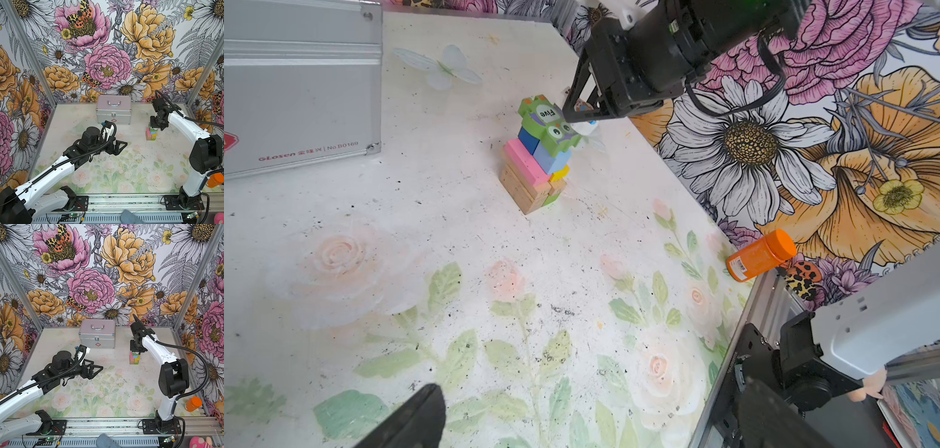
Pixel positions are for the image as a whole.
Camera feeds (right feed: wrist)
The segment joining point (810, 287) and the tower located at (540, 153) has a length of 642 mm.
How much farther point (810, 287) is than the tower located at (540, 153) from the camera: 267 mm.
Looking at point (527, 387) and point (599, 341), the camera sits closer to point (527, 387).
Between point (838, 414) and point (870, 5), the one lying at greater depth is point (838, 414).
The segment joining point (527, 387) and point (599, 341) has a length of 101 mm.
